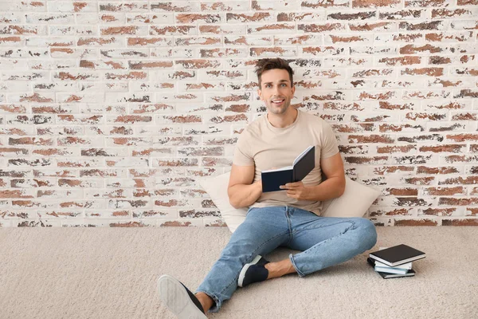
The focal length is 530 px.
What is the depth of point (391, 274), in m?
2.752
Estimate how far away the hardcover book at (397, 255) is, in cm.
280.7
